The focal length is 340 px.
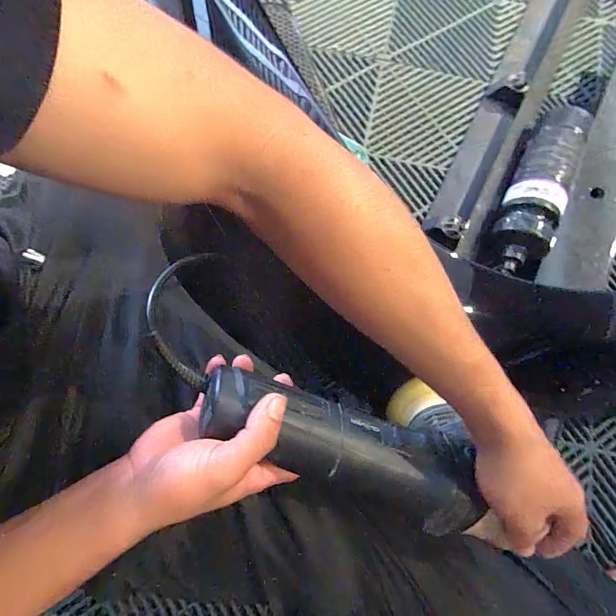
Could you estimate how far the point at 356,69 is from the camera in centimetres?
60.9

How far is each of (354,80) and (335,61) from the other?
0.060 meters

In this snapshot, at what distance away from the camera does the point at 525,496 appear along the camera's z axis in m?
0.226

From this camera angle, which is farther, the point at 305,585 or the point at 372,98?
the point at 372,98

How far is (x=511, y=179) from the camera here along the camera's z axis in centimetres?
50.0

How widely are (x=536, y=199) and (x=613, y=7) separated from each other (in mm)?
482

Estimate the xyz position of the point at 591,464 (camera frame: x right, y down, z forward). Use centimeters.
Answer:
(38.7, 21.3, 46.5)

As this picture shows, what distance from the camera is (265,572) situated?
0.445 meters

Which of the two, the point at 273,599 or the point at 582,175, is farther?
the point at 582,175

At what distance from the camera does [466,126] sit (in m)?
0.569

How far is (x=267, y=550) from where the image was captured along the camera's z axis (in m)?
0.463

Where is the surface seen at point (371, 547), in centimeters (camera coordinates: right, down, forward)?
(8.7, 32.8, 46.6)

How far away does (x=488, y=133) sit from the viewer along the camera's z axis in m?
0.554

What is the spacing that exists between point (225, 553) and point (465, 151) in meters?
0.700

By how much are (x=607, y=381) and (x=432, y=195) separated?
36.8cm

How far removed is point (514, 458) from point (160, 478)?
226 millimetres

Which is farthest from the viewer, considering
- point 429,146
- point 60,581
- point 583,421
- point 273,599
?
point 429,146

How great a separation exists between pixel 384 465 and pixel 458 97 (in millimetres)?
610

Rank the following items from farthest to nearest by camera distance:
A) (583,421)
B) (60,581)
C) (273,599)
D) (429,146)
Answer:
(429,146), (583,421), (273,599), (60,581)

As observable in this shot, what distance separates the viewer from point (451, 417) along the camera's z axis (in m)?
0.325

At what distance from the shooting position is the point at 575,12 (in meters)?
0.613

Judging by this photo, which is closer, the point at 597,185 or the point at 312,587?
the point at 312,587

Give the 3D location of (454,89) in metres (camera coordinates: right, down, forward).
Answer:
(0.252, -0.375, 0.585)
